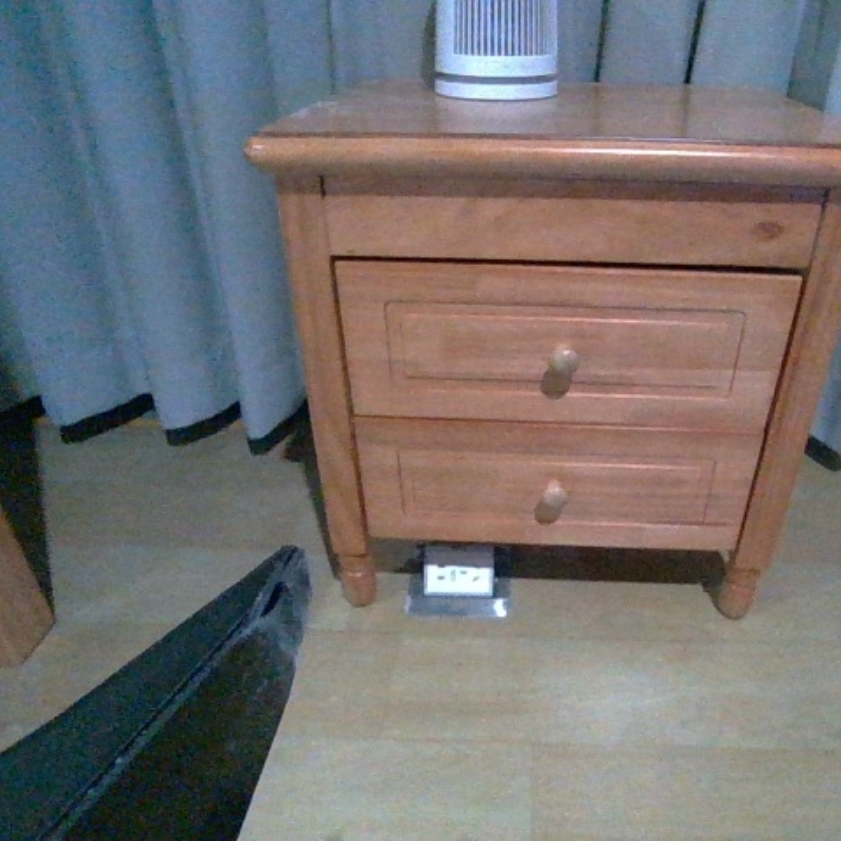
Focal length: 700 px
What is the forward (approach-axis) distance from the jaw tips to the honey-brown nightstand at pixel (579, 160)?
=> Estimated 415 millimeters.
